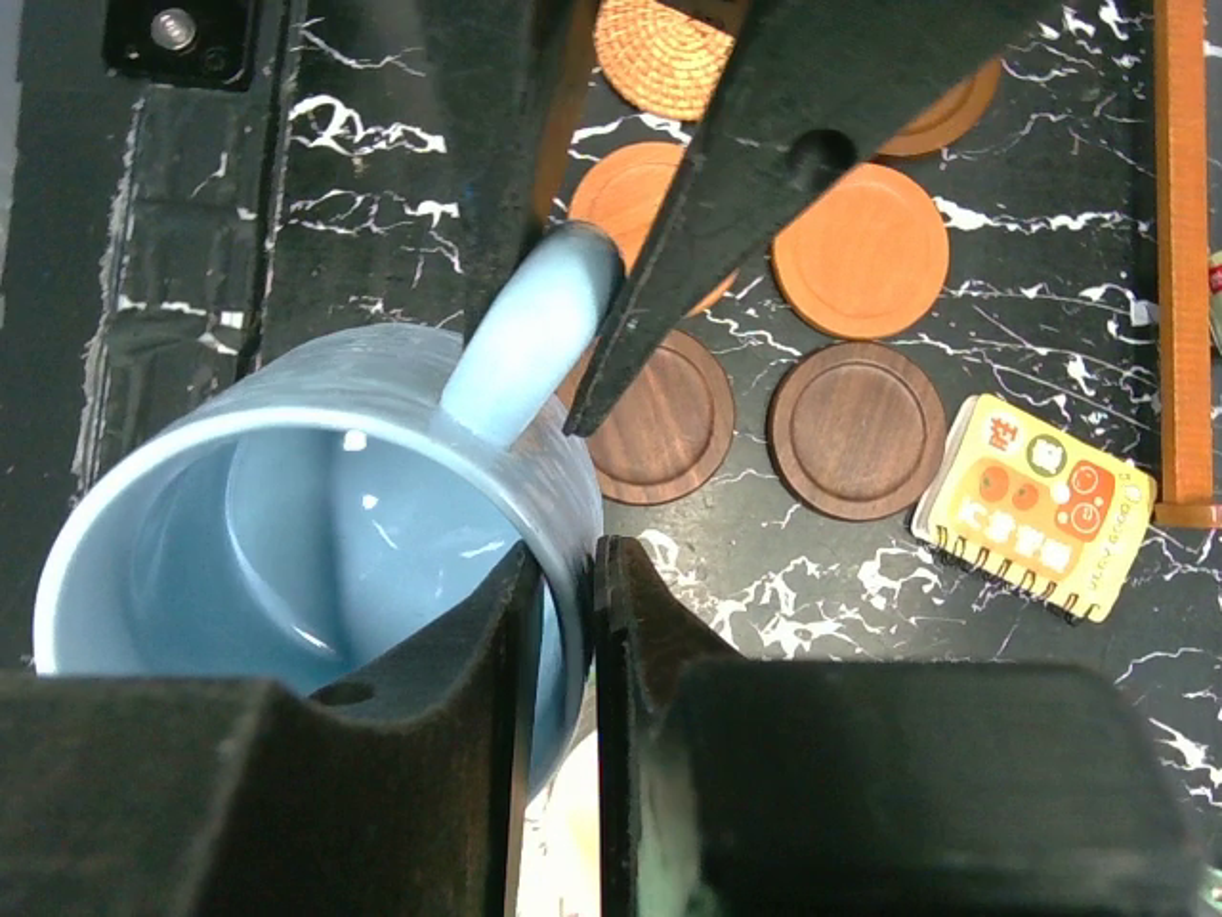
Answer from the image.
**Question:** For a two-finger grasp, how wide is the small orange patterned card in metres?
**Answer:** About 0.109 metres, judging by the image.

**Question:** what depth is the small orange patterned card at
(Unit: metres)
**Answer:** Approximately 0.368 metres.

